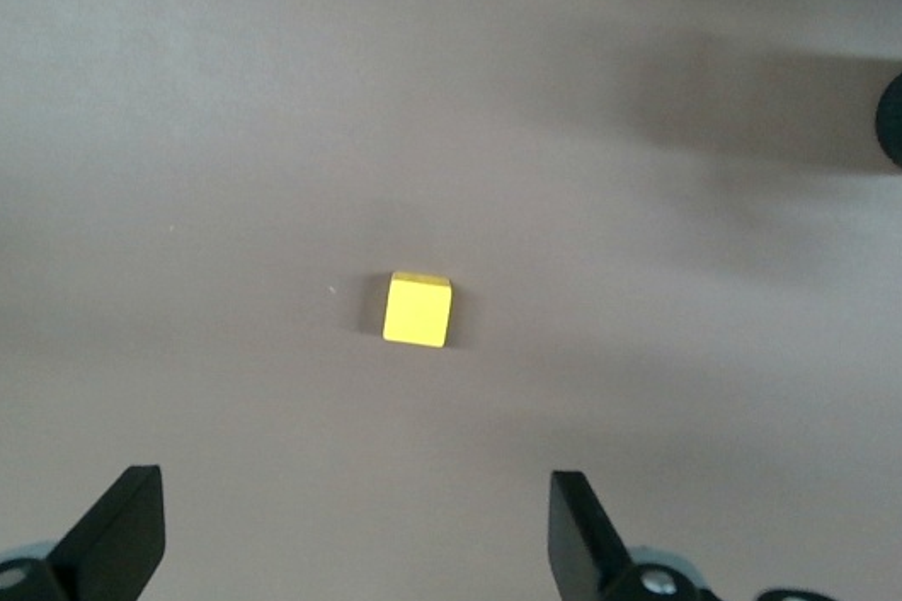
**Does the yellow block surpass 3 centimeters in width? Answer yes or no.**
Yes

**Quick one: depth of the yellow block? Answer in centimetres. Just the number.**
52.7

